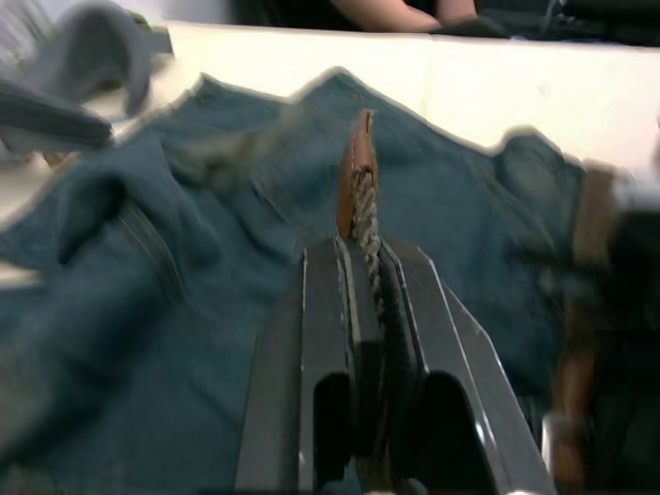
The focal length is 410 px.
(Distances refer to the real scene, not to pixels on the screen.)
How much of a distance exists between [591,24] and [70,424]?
3.745ft

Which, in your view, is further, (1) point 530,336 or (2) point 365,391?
(1) point 530,336

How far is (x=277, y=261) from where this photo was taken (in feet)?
0.782

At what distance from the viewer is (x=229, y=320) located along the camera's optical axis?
20.9cm

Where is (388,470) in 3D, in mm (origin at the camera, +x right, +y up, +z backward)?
(10, -37, -67)

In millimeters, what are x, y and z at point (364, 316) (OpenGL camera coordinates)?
(6, -11, -66)

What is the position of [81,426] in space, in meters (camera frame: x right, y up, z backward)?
(-0.102, -0.074, -0.166)

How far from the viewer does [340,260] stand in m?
0.075

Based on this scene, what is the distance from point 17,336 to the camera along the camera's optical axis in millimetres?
160

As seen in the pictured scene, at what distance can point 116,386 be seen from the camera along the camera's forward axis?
17.8cm

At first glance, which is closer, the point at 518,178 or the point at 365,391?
the point at 365,391

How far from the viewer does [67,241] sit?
193 mm

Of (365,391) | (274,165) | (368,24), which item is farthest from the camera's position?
(368,24)

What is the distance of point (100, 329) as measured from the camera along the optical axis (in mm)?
173

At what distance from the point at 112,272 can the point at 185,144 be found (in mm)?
103

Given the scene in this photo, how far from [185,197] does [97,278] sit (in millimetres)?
62

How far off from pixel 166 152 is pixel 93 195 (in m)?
0.054

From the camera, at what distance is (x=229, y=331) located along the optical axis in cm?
20.4

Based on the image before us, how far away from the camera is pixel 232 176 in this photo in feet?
0.825

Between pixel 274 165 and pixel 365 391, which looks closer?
pixel 365 391

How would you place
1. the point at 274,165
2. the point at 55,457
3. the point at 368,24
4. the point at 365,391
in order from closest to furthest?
1. the point at 365,391
2. the point at 55,457
3. the point at 274,165
4. the point at 368,24

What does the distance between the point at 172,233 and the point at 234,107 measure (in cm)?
17.7

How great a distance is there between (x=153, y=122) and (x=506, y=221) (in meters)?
0.267
